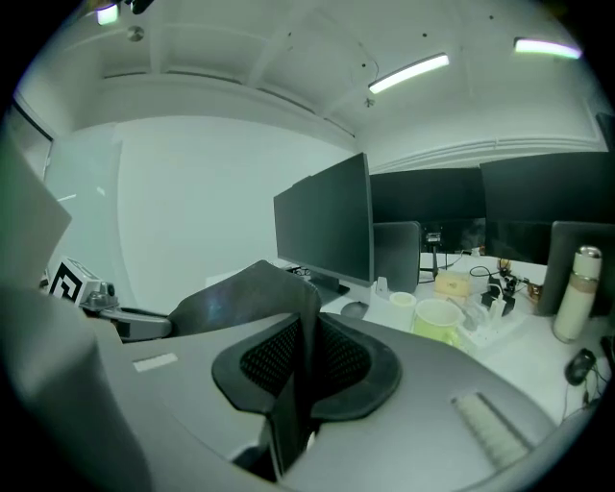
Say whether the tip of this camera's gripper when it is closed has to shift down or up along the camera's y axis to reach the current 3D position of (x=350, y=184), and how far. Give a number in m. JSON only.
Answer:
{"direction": "up", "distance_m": 0.196}

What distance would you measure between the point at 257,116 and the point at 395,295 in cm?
262.4

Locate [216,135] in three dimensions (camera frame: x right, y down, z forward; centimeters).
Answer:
(-114.2, -134.5, 135.5)

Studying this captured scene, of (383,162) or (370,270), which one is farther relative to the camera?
(383,162)

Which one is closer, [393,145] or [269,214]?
[269,214]

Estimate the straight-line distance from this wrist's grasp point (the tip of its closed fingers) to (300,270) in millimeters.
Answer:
743

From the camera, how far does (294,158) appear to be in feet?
6.652

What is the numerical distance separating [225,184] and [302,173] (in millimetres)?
1144

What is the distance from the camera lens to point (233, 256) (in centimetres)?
153.8

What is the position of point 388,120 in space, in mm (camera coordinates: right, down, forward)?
(1742, -2708, 2365)

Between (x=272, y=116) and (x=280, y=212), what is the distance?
2.244 m

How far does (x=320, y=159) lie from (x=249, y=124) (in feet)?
4.232

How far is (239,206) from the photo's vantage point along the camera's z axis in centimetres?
157.0

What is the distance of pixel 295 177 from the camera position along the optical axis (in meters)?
2.030

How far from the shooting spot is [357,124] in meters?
2.900

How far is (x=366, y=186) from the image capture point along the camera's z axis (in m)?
0.297

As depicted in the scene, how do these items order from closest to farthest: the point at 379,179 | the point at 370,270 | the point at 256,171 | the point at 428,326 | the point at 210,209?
the point at 428,326
the point at 370,270
the point at 379,179
the point at 210,209
the point at 256,171

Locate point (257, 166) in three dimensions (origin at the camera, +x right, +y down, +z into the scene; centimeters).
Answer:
(-67.3, -99.7, 168.2)

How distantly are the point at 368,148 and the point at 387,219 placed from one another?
339.6cm

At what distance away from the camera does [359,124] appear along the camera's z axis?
288.3 cm

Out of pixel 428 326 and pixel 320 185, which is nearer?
pixel 428 326

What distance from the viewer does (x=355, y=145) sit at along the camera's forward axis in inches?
122.30

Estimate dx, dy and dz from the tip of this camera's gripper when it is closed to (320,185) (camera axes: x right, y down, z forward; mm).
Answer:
(41, -227, 309)

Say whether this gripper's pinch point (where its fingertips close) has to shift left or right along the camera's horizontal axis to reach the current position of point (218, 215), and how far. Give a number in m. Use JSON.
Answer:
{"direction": "left", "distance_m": 0.992}

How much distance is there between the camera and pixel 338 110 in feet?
8.266

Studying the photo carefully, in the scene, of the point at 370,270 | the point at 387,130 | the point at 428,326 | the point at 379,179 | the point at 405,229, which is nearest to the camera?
the point at 428,326

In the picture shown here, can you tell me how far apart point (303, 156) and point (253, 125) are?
89.1 cm
